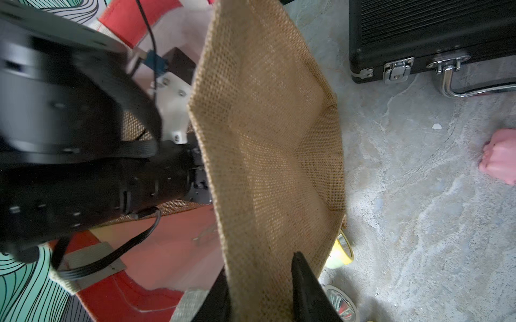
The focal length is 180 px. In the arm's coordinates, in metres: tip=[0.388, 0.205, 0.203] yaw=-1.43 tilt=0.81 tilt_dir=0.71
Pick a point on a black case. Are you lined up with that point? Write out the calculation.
Black case: at (411, 30)
Spot straight below the gripper: (329, 221)
Offset right in the image ~ 0.107 m
Offset up in the image ~ 0.200 m
Image right, in the arm's axes = (cos(yaw), sin(yaw)) = (cos(-1.43), sin(-1.43)) = (0.140, -0.990)
Image up, in the arm's axes = (-sin(yaw), cos(yaw)) = (0.990, 0.140)
Move = offset right * image right + offset up * image up = 0.107 * (0.140, -0.990) + 0.200 * (0.990, 0.140) = (0.213, -0.078) m
Goal = tip + move = (0.388, 0.205) + (0.213, -0.078) = (0.601, 0.127) m
Length of the move = sqrt(0.213**2 + (-0.078)**2) = 0.227 m
Lined up (within 0.02 m)? 0.227 >= 0.02, so no
